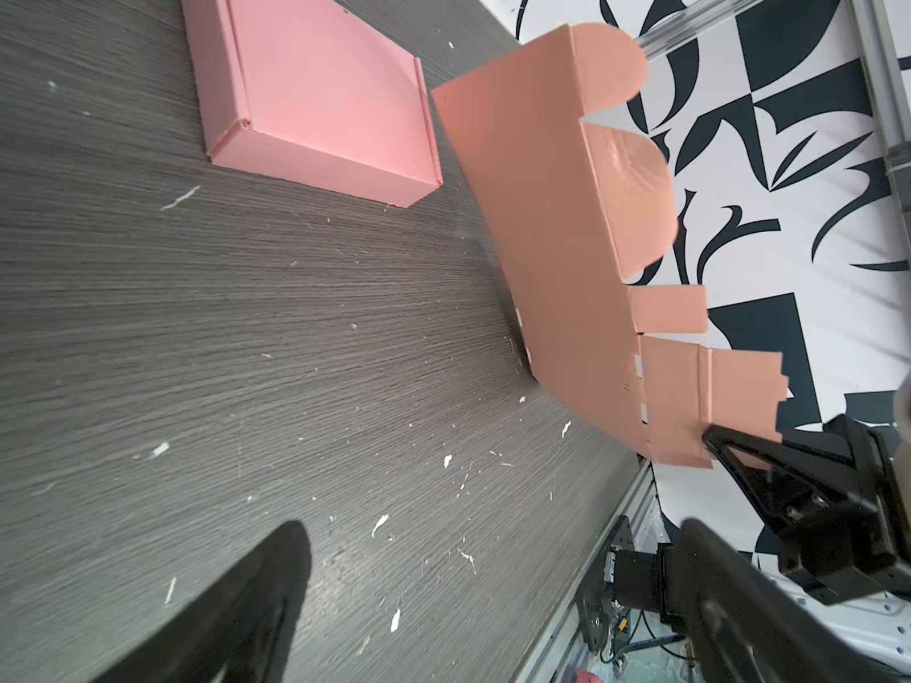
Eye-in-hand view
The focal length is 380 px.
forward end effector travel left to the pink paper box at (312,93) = 7.6 inches
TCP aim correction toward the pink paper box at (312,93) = 3.9 inches to the left and 4.0 inches up
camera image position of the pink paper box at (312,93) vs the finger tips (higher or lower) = higher
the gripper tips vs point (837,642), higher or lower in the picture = higher
